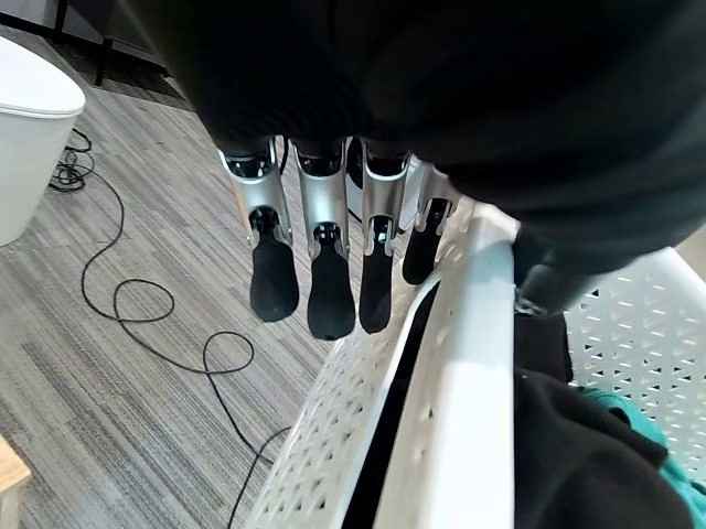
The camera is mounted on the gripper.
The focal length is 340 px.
Q1. From this vantage point, how far off is the spot at pixel <33, 135>?
A) 1.36 metres B) 0.68 metres
A1. B

Q2. The spot at pixel <308, 34> is how far from the camera?
A) 0.11 metres B) 0.05 metres
A2. B

Q3. How long would a straight line from the spot at pixel <308, 34> to the spot at pixel <68, 393> be?
A) 0.51 metres B) 0.86 metres C) 0.30 metres
A3. B

Q4. From the camera's point of view, how much farther is the spot at pixel <137, 438> than the spot at pixel <640, 387>?
A) 0.09 metres B) 0.04 metres C) 0.20 metres D) 0.44 metres
A4. D

Q5. What's the as-the-crow-flies distance from the spot at pixel <674, 96> to the spot at pixel <640, 387>?
A) 0.46 metres B) 0.27 metres
A5. B

Q6. How far from the camera would you say the spot at pixel <204, 66> is?
A) 0.27 metres B) 0.03 metres C) 0.06 metres D) 0.13 metres
A6. C

Q7. Tell me the distance between the camera and the spot at pixel <674, 96>.
A) 0.17 metres B) 0.04 metres C) 0.02 metres D) 0.08 metres
A7. B

Q8. What's the length of the vector from the spot at pixel <204, 66> to the spot at pixel <33, 135>?
A) 0.42 metres B) 0.91 metres C) 0.62 metres D) 1.35 metres
A8. B

